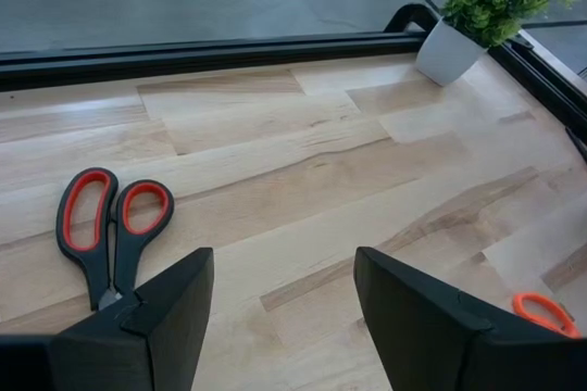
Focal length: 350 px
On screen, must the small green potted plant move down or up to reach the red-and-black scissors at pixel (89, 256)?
down
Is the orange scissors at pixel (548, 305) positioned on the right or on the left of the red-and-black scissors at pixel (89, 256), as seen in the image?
right
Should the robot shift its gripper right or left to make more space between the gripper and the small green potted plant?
left
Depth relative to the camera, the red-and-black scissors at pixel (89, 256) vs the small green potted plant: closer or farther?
closer
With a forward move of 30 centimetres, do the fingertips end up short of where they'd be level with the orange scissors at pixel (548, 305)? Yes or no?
no
